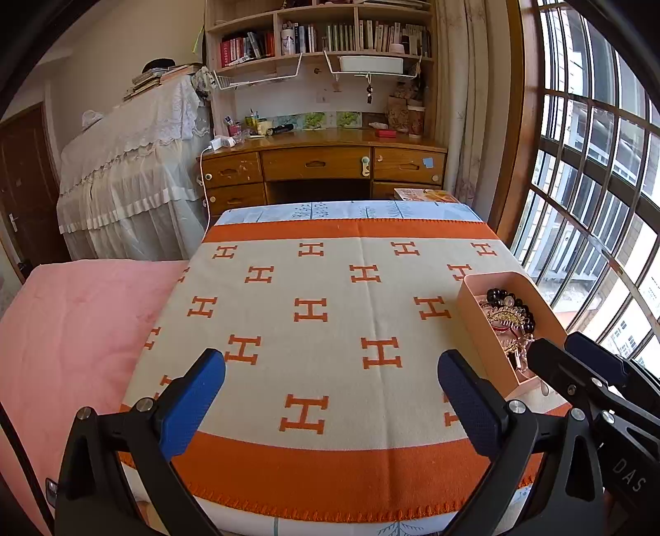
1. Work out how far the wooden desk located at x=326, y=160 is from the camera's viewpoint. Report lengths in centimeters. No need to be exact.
103 cm.
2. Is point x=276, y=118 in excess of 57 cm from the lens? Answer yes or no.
Yes
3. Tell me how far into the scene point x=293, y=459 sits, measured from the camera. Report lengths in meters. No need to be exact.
I'd say 0.20 m.
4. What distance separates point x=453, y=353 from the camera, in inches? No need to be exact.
Maybe 4 in.
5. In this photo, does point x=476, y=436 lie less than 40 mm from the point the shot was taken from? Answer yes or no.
No
